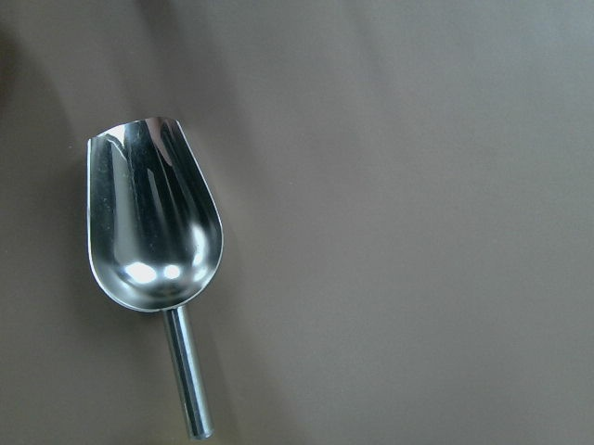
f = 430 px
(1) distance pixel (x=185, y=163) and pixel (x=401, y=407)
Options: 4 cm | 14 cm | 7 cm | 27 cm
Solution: 27 cm
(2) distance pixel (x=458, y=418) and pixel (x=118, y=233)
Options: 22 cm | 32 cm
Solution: 32 cm
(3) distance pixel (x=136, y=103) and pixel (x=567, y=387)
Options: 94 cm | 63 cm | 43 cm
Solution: 43 cm
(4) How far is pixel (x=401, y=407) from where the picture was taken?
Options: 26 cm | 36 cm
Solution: 36 cm
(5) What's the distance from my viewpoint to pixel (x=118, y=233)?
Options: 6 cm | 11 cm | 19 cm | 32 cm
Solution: 32 cm
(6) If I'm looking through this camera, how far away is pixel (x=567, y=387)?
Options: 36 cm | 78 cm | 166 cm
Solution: 36 cm
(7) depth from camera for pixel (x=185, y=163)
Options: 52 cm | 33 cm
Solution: 33 cm
